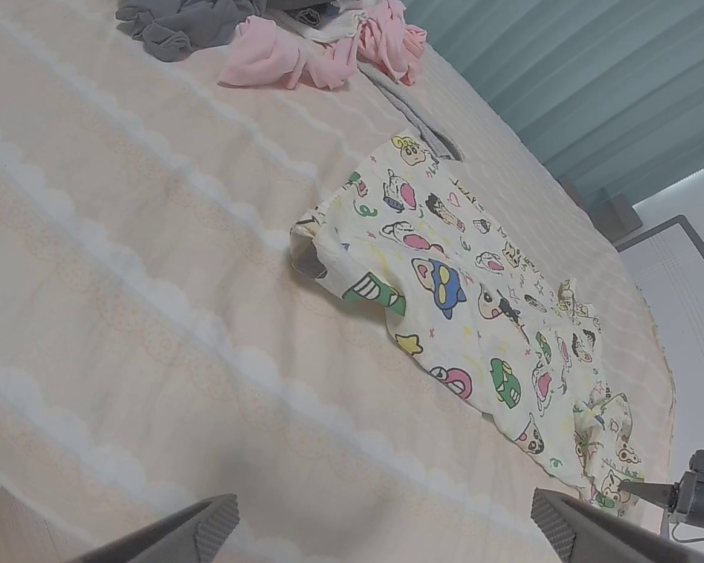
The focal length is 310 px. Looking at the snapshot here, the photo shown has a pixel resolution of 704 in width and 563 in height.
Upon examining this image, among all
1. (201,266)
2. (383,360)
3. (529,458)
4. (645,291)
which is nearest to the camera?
(201,266)

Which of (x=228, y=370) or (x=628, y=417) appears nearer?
(x=228, y=370)

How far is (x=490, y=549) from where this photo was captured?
0.171 metres

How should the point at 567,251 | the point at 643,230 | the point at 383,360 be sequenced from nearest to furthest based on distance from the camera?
1. the point at 383,360
2. the point at 567,251
3. the point at 643,230

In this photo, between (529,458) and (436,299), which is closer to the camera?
(436,299)

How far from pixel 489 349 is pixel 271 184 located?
8.87 inches

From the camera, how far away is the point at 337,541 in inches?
5.13

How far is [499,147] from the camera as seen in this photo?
2.581 feet

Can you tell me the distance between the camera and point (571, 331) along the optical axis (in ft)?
1.474

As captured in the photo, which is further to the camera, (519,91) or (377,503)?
(519,91)

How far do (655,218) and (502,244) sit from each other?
5.023ft

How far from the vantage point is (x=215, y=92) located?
0.248m

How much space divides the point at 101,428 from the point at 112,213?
0.111m

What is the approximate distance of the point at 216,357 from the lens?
14.7 cm

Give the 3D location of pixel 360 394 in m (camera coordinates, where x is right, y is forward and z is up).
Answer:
(0.004, 0.181, -0.068)

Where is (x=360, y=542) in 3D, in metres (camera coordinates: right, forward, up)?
(0.002, 0.135, -0.143)

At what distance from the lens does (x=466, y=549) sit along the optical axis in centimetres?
16.2

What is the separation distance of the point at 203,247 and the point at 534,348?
0.308 m

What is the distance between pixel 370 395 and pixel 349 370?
0.068 feet

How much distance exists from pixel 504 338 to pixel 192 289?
0.859 feet

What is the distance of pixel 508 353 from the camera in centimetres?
27.2

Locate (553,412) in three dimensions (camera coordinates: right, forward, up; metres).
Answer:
(0.229, 0.289, -0.141)

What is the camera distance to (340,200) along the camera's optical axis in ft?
0.744
